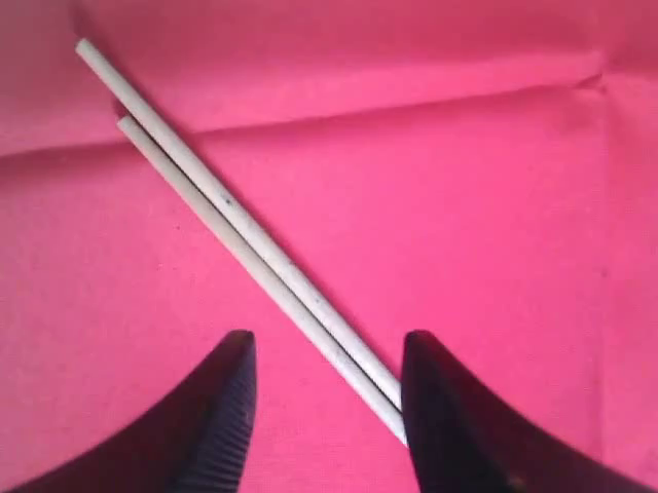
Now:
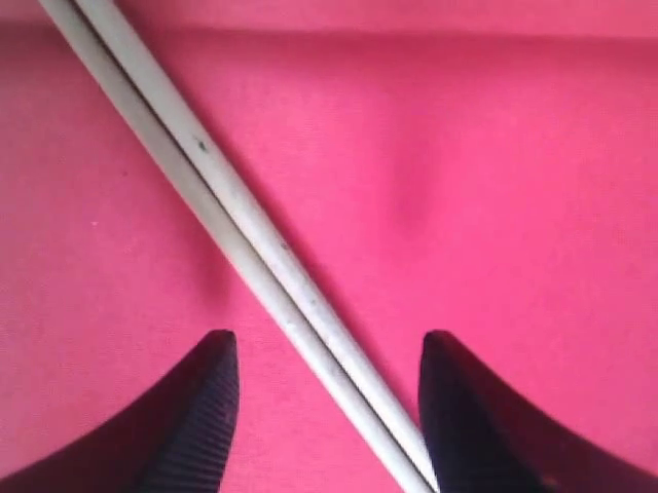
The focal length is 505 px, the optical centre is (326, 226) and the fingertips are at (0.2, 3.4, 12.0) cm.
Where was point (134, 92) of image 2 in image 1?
[181, 174]
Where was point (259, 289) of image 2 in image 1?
[277, 296]
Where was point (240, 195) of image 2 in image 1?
[256, 232]
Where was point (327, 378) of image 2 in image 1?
[334, 359]
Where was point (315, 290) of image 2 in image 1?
[316, 293]
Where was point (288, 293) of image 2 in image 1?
[297, 296]
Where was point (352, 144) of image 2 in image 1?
[327, 187]
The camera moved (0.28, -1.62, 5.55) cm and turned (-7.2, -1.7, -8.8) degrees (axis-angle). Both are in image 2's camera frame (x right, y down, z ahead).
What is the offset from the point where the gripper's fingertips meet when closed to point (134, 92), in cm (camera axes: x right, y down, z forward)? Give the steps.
Match in image 1: (181, 174)
Lens distortion: small
Corrected for the turn = (181, 174) rotated by (7.2, 1.7, 8.8) degrees = (209, 89)
Shift in x = 209 - 134 = 75 px
Pixels from centre = 209 - 326 = -117 px
Depth = (focal length * move right - pixels from centre * move ahead) / shift = (505 * 0.28 - (-117) * 5.55) / 75 = (141.4 - (-649.35)) / 75 = 790.75 / 75 = 10.5 cm
Right of the camera = (x - centre x) * depth / focal length = (134 - 326) * 10.5 / 505 = -4.0 cm
Down from the camera = (y - centre y) * depth / focal length = (92 - 226) * 10.5 / 505 = -2.8 cm
From the fingertips = (right, down, depth) - fingertips = (-4.0, -2.8, 10.5) - (0.2, 3.4, 12.0) = (-4.2, -6.2, -1.5) cm
Between the fingers? no
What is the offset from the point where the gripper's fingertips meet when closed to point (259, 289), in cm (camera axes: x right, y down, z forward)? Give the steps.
Match in image 1: (277, 296)
Lens distortion: small
Corrected for the turn = (277, 296) rotated by (7.2, 1.7, 8.8) degrees = (287, 225)
Shift in y = 225 - 289 = -64 px
Pixels from centre = 225 - 226 = -1 px
Depth = (focal length * move down - pixels from centre * move ahead) / shift = (505 * (-1.62) - (-1) * 5.55) / (-64) = (-818.1 - (-5.55)) / (-64) = -812.55 / (-64) = 12.7 cm
Right of the camera = (x - centre x) * depth / focal length = (259 - 326) * 12.7 / 505 = -1.7 cm
Down from the camera = (y - centre y) * depth / focal length = (289 - 226) * 12.7 / 505 = 1.6 cm
From the fingertips = (right, down, depth) - fingertips = (-1.7, 1.6, 12.7) - (0.2, 3.4, 12.0) = (-1.9, -1.8, 0.7) cm
Between the fingers? maybe
